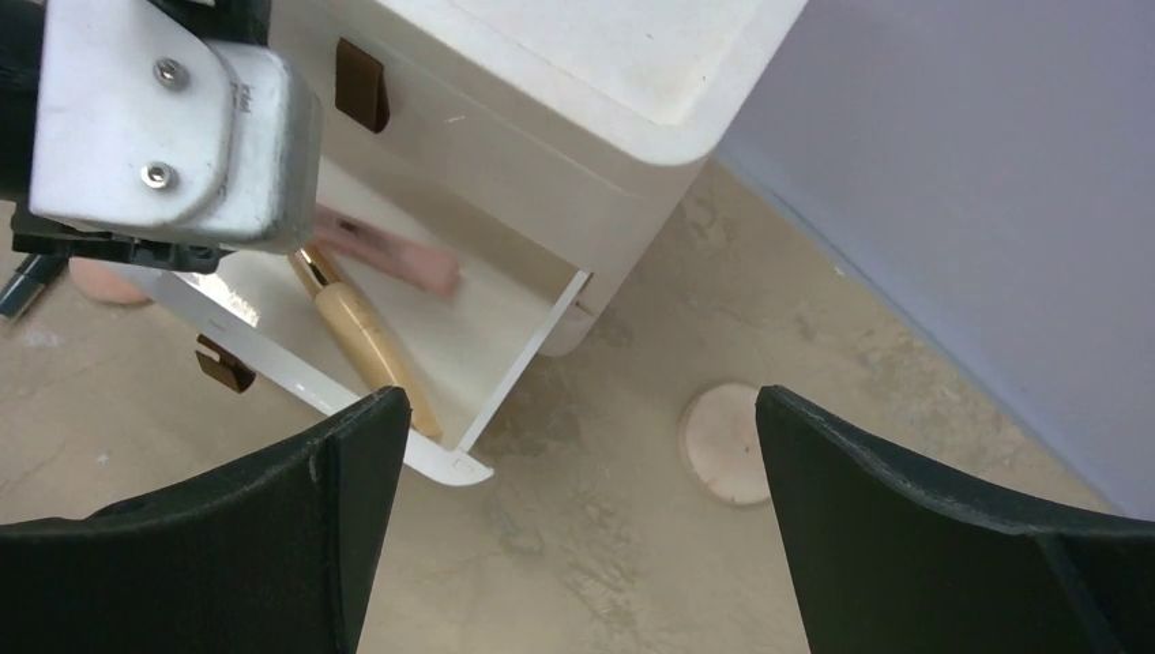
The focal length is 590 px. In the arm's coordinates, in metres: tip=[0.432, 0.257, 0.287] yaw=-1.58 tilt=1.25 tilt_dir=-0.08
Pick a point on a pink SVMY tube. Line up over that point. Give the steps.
Pink SVMY tube: pixel (406, 259)
Where the gripper would land: (505, 494)
Gap right in the image ≈ -0.067 m
Gap up in the image ≈ 0.115 m
Image right, in the arm's axes = (cos(yaw), sin(yaw)) = (cos(-1.58), sin(-1.58)) = (-0.009, -1.000)
Image up, in the arm's axes = (-sin(yaw), cos(yaw)) = (1.000, -0.009)
Move = gap right × image right + gap up × image up = -0.067 × (-0.009, -1.000) + 0.115 × (1.000, -0.009) = (0.116, 0.066) m
Target = tip + move = (0.432, 0.257) + (0.116, 0.066) = (0.548, 0.323) m
Length of the move = √(0.116² + 0.066²) = 0.133 m
Lined up already (within 0.02 m)? 0.133 ≥ 0.02, so no
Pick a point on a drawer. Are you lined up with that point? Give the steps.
Drawer: pixel (470, 337)
Where the gripper would land: (505, 494)
Gap right in the image ≈ -0.030 m
Gap up in the image ≈ 0.078 m
Image right, in the arm's axes = (cos(yaw), sin(yaw)) = (cos(-1.58), sin(-1.58)) = (-0.009, -1.000)
Image up, in the arm's axes = (-sin(yaw), cos(yaw)) = (1.000, -0.009)
Move = gap right × image right + gap up × image up = -0.030 × (-0.009, -1.000) + 0.078 × (1.000, -0.009) = (0.078, 0.029) m
Target = tip + move = (0.432, 0.257) + (0.078, 0.029) = (0.510, 0.286) m
Length of the move = √(0.078² + 0.029²) = 0.083 m
Lined up (within 0.02 m)? 0.083 ≥ 0.02, so no
